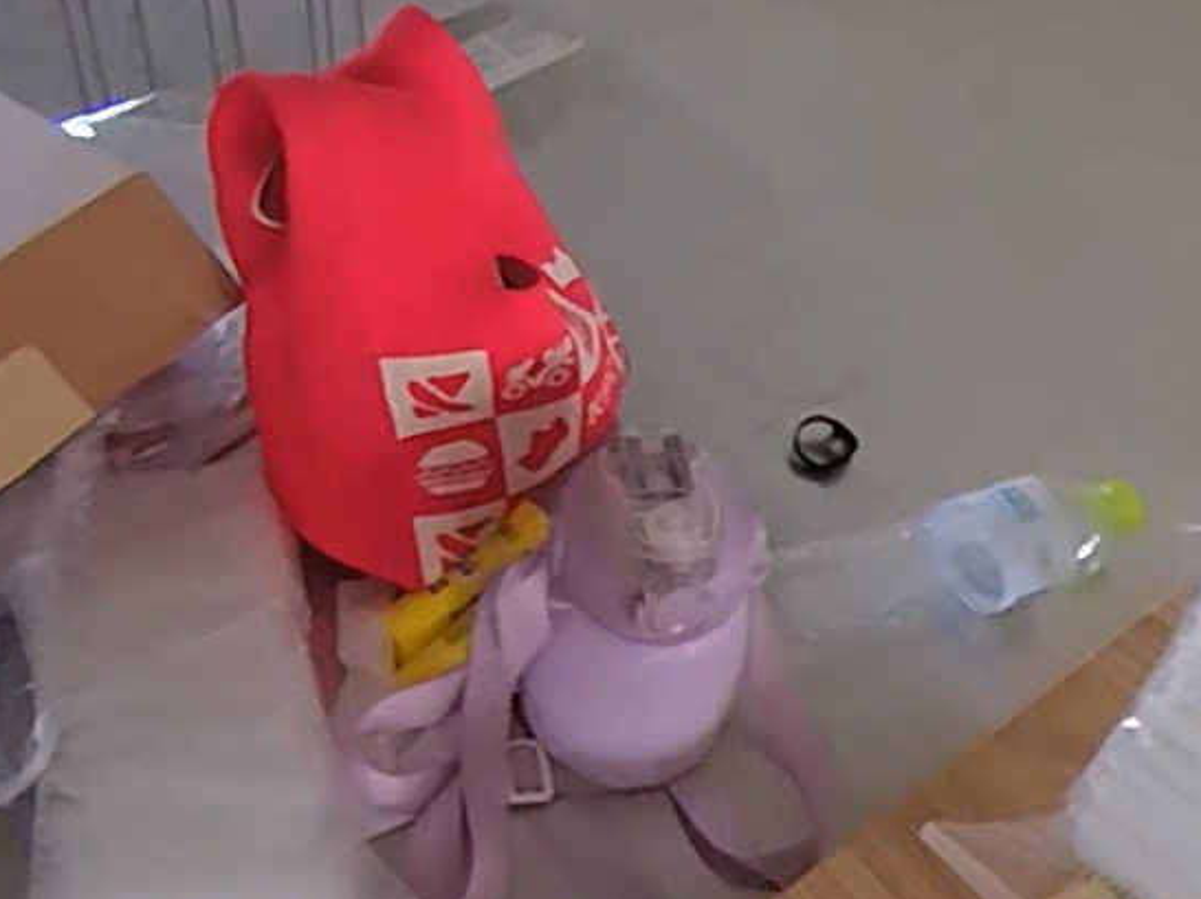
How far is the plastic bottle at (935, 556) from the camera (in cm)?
69.0
